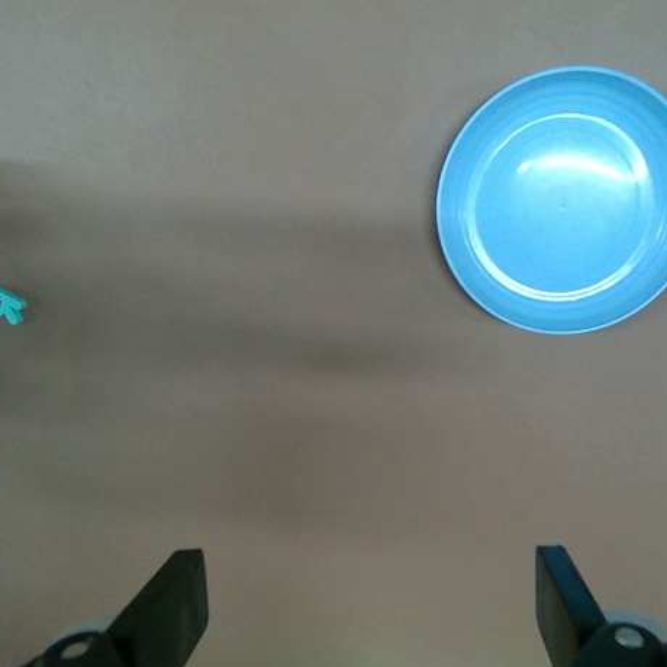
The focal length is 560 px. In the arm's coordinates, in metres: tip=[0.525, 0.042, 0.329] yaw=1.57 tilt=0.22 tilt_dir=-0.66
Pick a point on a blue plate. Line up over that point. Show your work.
Blue plate: at (572, 187)
Going straight down, the gripper lands at: (445, 308)
Offset right in the picture ≈ 0.098 m
Offset up in the picture ≈ 0.098 m
Picture right, in the arm's axes = (cos(yaw), sin(yaw)) = (cos(1.57), sin(1.57)) = (0.001, 1.000)
Picture up, in the arm's axes = (-sin(yaw), cos(yaw)) = (-1.000, 0.001)
Move = offset right × picture right + offset up × picture up = 0.098 × (0.001, 1.000) + 0.098 × (-1.000, 0.001) = (-0.098, 0.098) m
Target = tip + move = (0.525, 0.042) + (-0.098, 0.098) = (0.427, 0.140) m
Distance to move = √((-0.098)² + 0.098²) = 0.139 m
Lined up before the move (within 0.02 m)? 0.139 ≥ 0.02, so no
